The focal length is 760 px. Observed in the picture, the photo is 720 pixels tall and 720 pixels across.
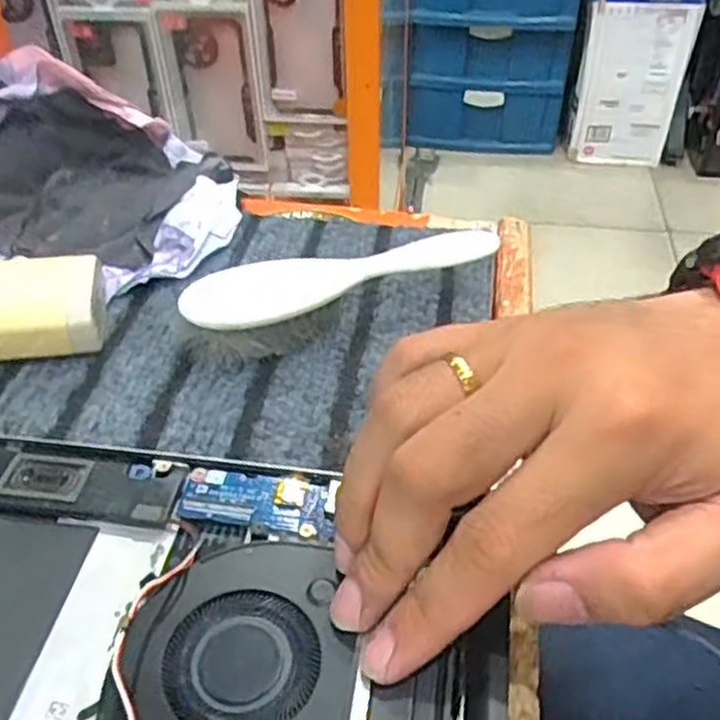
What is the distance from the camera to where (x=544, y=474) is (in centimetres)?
18.9

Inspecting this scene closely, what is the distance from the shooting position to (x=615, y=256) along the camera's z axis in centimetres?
183.9

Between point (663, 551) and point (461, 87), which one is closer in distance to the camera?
point (663, 551)

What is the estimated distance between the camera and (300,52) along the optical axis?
82.8cm

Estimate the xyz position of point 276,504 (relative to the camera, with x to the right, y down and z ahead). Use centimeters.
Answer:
(-2.8, 4.8, 25.2)

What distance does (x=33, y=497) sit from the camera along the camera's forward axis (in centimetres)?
25.1

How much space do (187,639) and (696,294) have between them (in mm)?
192

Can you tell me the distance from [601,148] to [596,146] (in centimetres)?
1.5

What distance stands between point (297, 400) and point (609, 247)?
1.686 metres

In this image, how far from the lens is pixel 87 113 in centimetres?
41.2

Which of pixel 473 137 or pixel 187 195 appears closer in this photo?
pixel 187 195

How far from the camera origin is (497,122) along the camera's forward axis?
6.880 ft

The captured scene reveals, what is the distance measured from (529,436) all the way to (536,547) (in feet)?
0.090

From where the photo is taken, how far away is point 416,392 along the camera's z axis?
209 mm

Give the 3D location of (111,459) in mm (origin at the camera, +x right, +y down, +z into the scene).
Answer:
(-87, 35, 266)

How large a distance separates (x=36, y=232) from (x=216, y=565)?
0.227 metres

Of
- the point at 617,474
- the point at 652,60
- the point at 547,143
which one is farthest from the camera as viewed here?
the point at 547,143

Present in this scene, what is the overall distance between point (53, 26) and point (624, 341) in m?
0.835

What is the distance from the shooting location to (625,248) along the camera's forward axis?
1833 mm

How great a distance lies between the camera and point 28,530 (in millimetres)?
249

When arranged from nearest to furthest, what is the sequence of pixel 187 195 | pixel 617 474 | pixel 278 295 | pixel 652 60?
pixel 617 474 < pixel 278 295 < pixel 187 195 < pixel 652 60

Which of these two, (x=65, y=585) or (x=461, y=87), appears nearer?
(x=65, y=585)

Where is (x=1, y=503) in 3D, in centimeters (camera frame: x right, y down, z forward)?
(-12.0, 4.8, 25.3)
